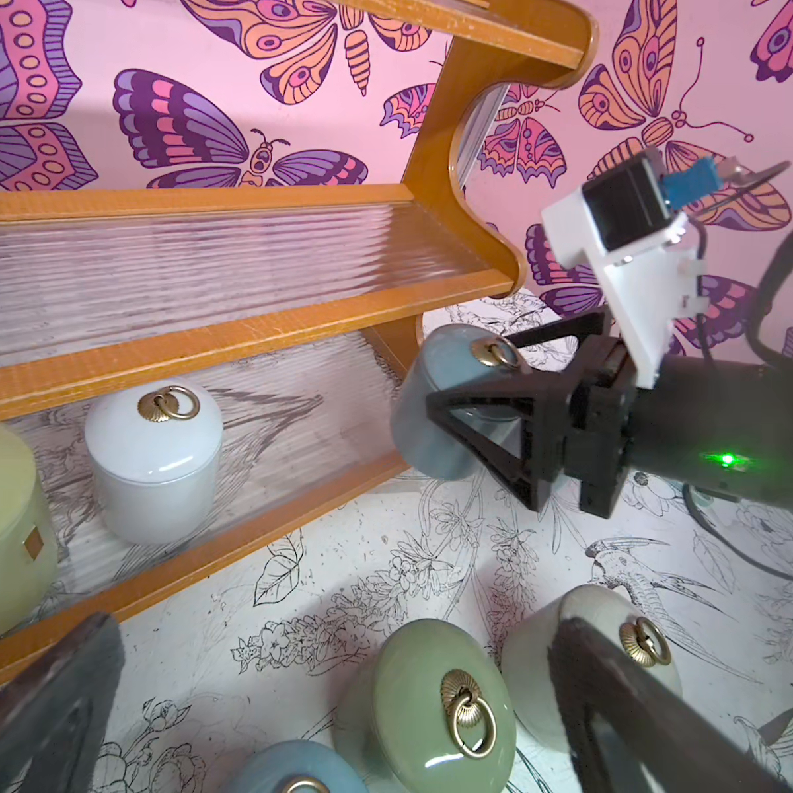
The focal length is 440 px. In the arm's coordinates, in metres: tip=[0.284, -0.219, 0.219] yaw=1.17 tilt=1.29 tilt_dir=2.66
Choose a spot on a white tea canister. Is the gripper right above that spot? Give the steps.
White tea canister: pixel (154, 427)
Going straight down, the gripper lands at: (252, 759)
Error right in the image ≈ -0.075 m
Error up in the image ≈ 0.129 m
Image right, in the arm's axes = (cos(yaw), sin(yaw)) = (cos(1.17), sin(1.17)) = (0.390, 0.921)
Image up, in the arm's axes = (-sin(yaw), cos(yaw)) = (-0.921, 0.390)
Move = error right × image right + error up × image up = -0.075 × (0.390, 0.921) + 0.129 × (-0.921, 0.390) = (-0.148, -0.019) m
New position = tip + move = (0.284, -0.219) + (-0.148, -0.019) = (0.136, -0.238) m
Length of the move = √((-0.148)² + (-0.019)²) = 0.149 m
Lined up (within 0.02 m)? 0.149 ≥ 0.02, so no
